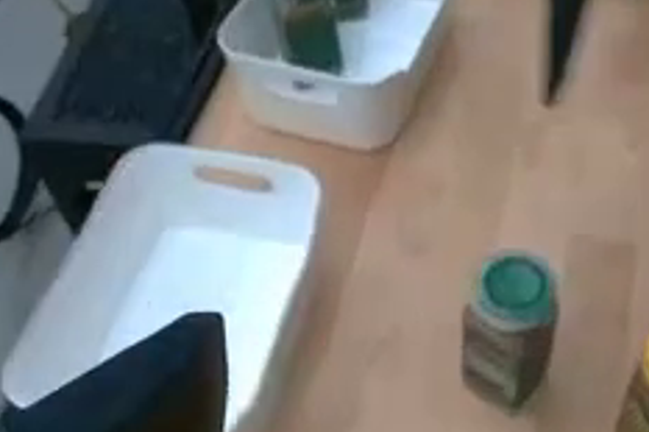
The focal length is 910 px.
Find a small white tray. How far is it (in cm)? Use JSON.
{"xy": [193, 243], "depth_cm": 64.3}
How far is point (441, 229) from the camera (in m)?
0.642
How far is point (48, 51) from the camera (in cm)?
205.5
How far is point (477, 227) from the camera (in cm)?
64.2
